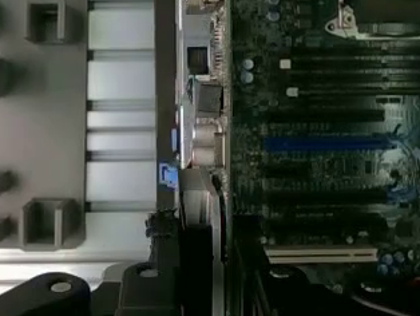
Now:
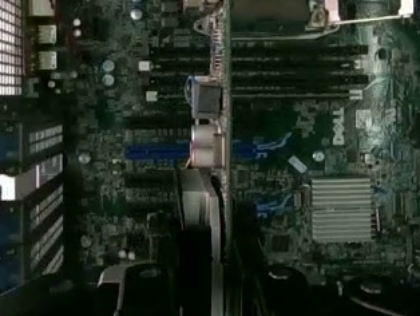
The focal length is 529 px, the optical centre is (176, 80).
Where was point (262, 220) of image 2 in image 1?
[390, 207]
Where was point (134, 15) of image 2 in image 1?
[270, 17]
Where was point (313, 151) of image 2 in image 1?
out of view
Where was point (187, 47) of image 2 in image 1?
[317, 47]
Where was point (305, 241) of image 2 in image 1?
out of view
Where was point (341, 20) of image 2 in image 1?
out of view
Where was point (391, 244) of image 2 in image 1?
out of view
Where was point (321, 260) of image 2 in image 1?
out of view
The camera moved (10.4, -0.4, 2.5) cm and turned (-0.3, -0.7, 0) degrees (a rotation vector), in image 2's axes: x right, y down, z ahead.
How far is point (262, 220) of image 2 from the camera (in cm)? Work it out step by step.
Same point in image 1: (390, 207)
Lens distortion: small
Corrected for the turn = (390, 207) rotated by (0.3, 0.7, 0) degrees = (397, 205)
Disparity in x = 397 - 262 = 135 px
Pixels from centre = 397 - 176 = 221 px
Depth = (focal length × move right - pixels from centre × move ahead) / disparity = (529 × 10.4 - 221 × 2.5) / 135 = (5501.6 - 552.5) / 135 = 4949.1 / 135 = 36.7 cm
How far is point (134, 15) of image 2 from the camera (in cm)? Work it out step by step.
Same point in image 1: (270, 17)
Lens distortion: small
Corrected for the turn = (270, 17) rotated by (0.3, 0.7, 0) degrees = (277, 14)
Disparity in x = 277 - 134 = 143 px
Pixels from centre = 277 - 176 = 101 px
Depth = (focal length × move right - pixels from centre × move ahead) / disparity = (529 × 10.4 - 101 × 2.5) / 143 = (5501.6 - 252.5) / 143 = 5249.1 / 143 = 36.7 cm
